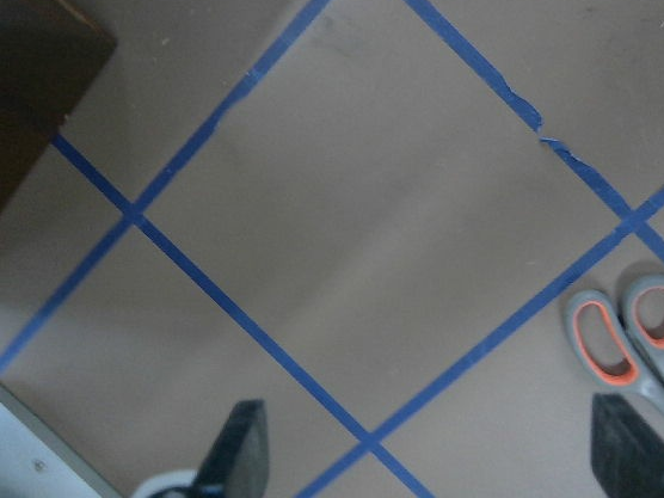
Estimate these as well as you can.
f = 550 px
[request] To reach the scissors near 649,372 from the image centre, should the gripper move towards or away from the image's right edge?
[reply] towards
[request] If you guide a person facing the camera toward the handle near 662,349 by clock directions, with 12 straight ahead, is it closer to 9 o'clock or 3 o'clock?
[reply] 9 o'clock
